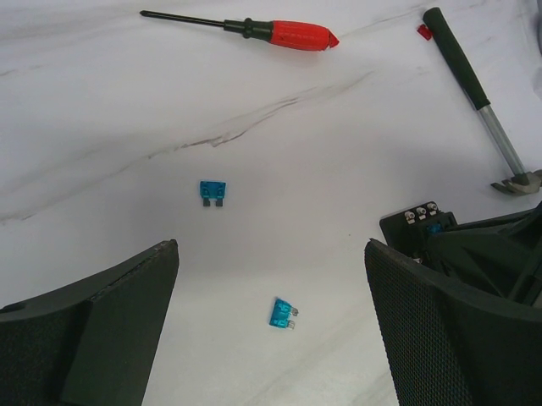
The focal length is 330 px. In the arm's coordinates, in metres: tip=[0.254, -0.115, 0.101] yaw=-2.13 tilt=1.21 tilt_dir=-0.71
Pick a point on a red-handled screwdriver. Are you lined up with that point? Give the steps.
Red-handled screwdriver: pixel (290, 34)
Going straight down, the gripper lands at: (213, 267)
Gap right in the image ≈ 0.054 m
Gap up in the image ≈ 0.207 m
Image right, in the arm's axes = (cos(yaw), sin(yaw)) = (cos(-2.13), sin(-2.13)) = (-0.531, -0.848)
Image up, in the arm's axes = (-sin(yaw), cos(yaw)) = (0.848, -0.531)
Move = gap right × image right + gap up × image up = 0.054 × (-0.531, -0.848) + 0.207 × (0.848, -0.531) = (0.147, -0.156) m
Goal = tip + move = (0.254, -0.115) + (0.147, -0.156) = (0.401, -0.271) m
Distance to move = √(0.147² + (-0.156)²) = 0.214 m
Lined up (within 0.02 m)? 0.214 ≥ 0.02, so no
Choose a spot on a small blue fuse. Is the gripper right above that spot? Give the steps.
Small blue fuse: pixel (283, 309)
Going straight down, the gripper lands at: (213, 267)
Gap right in the image ≈ 0.051 m
Gap up in the image ≈ -0.028 m
Image right, in the arm's axes = (cos(yaw), sin(yaw)) = (cos(-2.13), sin(-2.13)) = (-0.531, -0.848)
Image up, in the arm's axes = (-sin(yaw), cos(yaw)) = (0.848, -0.531)
Move = gap right × image right + gap up × image up = 0.051 × (-0.531, -0.848) + (-0.028) × (0.848, -0.531) = (-0.051, -0.028) m
Goal = tip + move = (0.254, -0.115) + (-0.051, -0.028) = (0.203, -0.143) m
Distance to move = √((-0.051)² + (-0.028)²) = 0.058 m
Lined up (within 0.02 m)? 0.058 ≥ 0.02, so no
